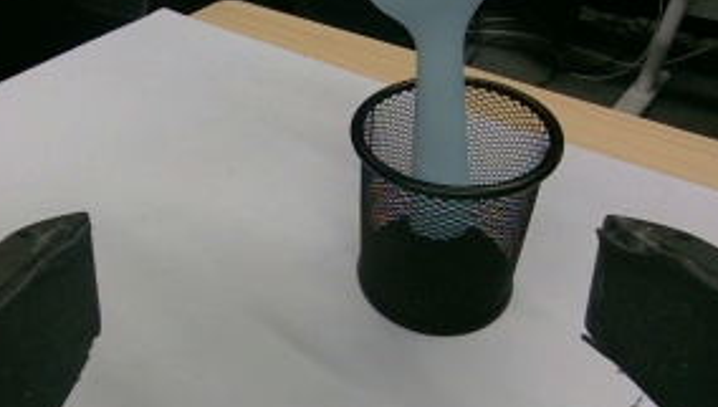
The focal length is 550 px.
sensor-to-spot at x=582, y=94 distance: 164.2 centimeters
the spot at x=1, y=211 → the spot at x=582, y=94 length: 159.5 centimeters
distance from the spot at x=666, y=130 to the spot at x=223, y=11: 45.5 centimeters
